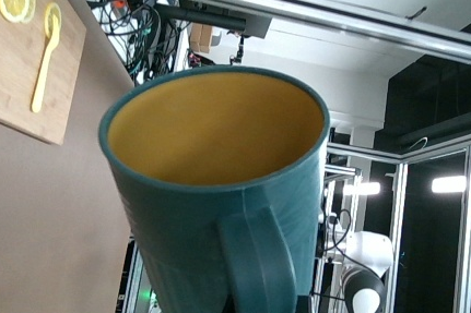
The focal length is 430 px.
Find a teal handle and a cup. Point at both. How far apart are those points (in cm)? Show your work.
Teal handle: at (254, 248), depth ~ 12.1 cm
Cup: at (215, 149), depth ~ 18.8 cm
Gap in the image plane ~ 3.8 cm
Depth gap = 18.8 - 12.1 = 6.7 cm
Distance = sqrt(gap in the image plane**2 + depth gap**2) = sqrt(3.8**2 + 6.7**2) = 7.7 cm
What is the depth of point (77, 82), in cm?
88.5
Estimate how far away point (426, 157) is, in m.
1.833
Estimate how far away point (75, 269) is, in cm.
109.8
